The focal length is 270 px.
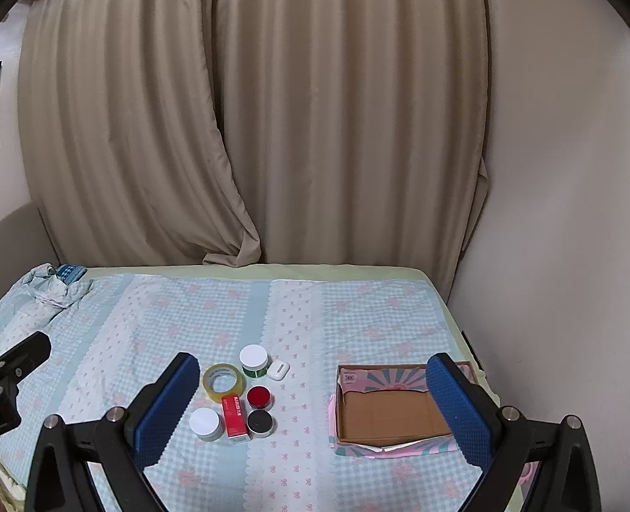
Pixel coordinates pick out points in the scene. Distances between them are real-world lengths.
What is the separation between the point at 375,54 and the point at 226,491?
1234 mm

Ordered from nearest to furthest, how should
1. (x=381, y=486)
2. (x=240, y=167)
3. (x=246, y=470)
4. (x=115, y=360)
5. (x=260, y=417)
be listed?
(x=381, y=486) < (x=246, y=470) < (x=260, y=417) < (x=115, y=360) < (x=240, y=167)

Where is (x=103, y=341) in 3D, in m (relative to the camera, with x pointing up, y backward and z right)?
(-0.259, -0.629, -0.688)

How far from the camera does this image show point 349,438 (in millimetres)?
452

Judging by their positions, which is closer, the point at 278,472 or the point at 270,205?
the point at 278,472

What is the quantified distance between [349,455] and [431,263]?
2.827ft

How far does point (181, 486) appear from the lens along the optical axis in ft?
1.06

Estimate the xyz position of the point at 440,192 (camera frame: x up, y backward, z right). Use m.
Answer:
(0.246, -0.912, 0.473)

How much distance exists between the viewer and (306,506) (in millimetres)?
323

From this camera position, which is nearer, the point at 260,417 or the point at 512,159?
the point at 260,417

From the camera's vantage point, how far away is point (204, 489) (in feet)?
1.09

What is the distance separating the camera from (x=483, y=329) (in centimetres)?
80.6

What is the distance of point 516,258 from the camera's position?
0.65 metres

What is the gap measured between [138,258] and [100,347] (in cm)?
51.7

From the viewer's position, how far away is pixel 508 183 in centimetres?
68.0

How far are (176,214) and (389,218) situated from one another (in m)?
0.83

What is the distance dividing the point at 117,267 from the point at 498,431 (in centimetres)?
135.7

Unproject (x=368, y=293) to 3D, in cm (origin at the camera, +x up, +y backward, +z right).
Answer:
(-12.3, -87.1, 17.9)

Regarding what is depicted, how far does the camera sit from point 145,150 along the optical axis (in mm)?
796

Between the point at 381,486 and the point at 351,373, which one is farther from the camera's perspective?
the point at 351,373

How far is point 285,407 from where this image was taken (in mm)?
528

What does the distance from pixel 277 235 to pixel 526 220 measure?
878 millimetres

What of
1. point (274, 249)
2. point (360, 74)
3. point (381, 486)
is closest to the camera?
point (381, 486)
